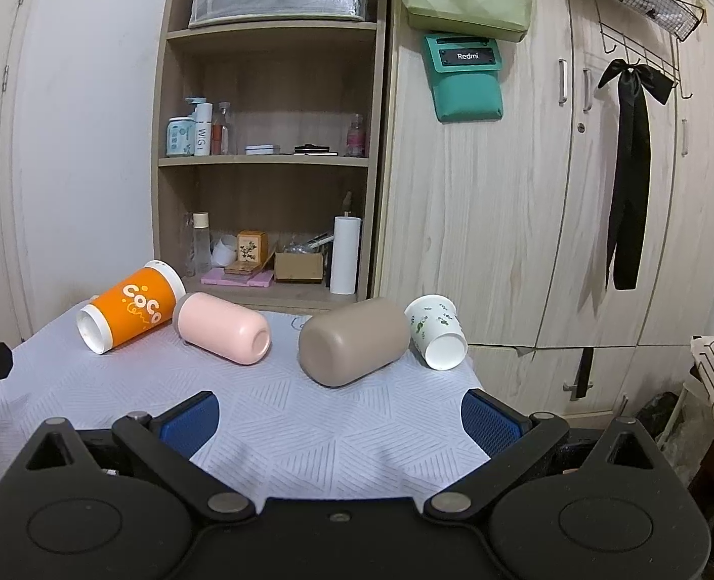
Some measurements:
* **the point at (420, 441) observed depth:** 31.0 cm
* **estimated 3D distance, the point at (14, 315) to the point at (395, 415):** 155.6 cm
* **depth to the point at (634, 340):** 84.1 cm
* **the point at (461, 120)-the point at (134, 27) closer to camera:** the point at (461, 120)
